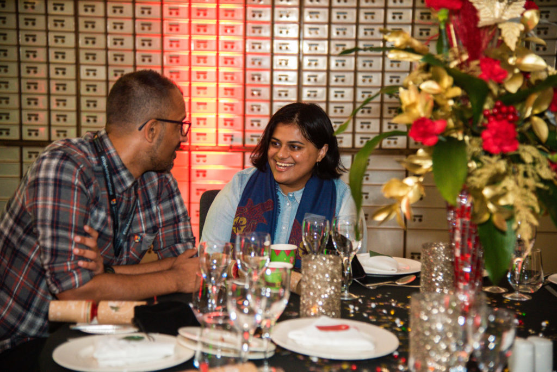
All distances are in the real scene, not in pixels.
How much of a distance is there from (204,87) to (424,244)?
10.2ft

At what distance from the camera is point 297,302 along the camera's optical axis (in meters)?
1.36

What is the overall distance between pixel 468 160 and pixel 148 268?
1.09 meters

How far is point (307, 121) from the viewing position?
2.38m

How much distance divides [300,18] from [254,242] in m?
3.26

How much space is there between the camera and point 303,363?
0.94 m

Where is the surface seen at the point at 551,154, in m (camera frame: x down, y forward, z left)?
(-0.07, 1.11, -0.61)

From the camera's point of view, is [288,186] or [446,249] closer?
[446,249]

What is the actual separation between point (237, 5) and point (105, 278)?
126 inches

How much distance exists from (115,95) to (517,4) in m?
1.30

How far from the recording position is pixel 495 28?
1150 mm

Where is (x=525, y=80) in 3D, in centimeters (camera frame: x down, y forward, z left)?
(-26, 120, -60)

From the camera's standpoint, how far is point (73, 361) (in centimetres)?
90

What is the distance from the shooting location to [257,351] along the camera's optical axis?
3.05 feet

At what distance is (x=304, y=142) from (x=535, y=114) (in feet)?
4.37

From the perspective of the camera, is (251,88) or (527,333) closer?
(527,333)

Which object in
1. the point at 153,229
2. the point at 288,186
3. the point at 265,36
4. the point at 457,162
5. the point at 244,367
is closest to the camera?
the point at 244,367

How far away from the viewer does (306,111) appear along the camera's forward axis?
2393 millimetres

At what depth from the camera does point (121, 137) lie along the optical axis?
176 cm

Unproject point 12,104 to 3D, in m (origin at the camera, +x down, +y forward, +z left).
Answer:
(-0.69, 4.16, 2.24)

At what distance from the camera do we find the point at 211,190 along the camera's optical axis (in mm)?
2578

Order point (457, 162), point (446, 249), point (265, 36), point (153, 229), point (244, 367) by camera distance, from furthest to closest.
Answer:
1. point (265, 36)
2. point (153, 229)
3. point (446, 249)
4. point (457, 162)
5. point (244, 367)
